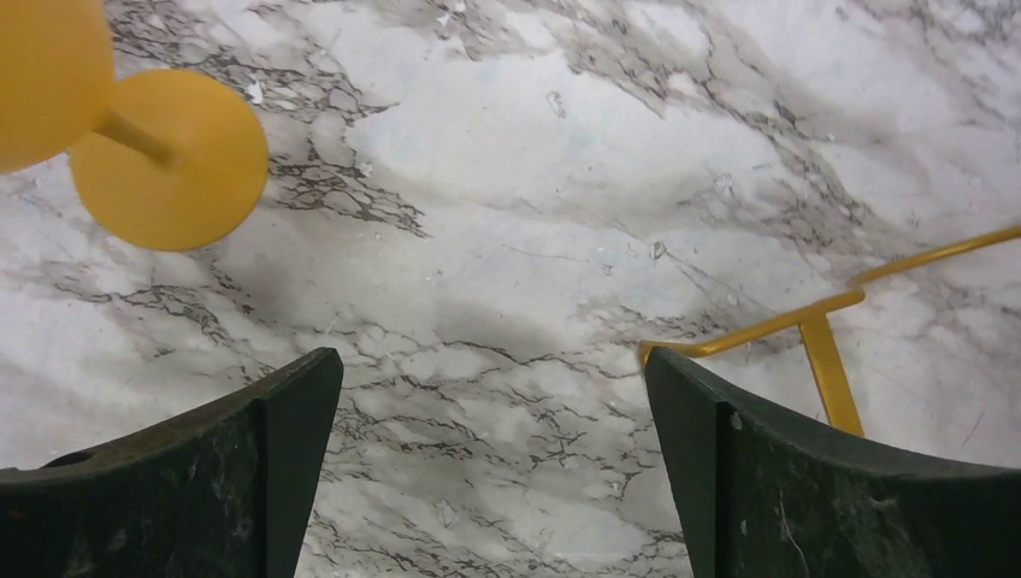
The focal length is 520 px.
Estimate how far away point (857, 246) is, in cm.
24.6
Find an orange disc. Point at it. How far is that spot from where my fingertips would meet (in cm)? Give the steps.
Where the fingertips would meet: at (494, 359), depth ≈ 14.9 cm
Orange disc: at (171, 205), depth ≈ 20.8 cm
Ahead = object depth - fingertip depth = 20.8 - 14.9 = 5.9 cm
Right of the fingertips ≈ -13.2 cm
Down from the fingertips ≈ -5.4 cm
Total distance = sqrt(ahead^2 + right^2 + down^2) = sqrt(5.9^2 + (-13.2)^2 + (-5.4)^2) = 15.4 cm
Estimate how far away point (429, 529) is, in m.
0.215
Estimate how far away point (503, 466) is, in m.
0.220
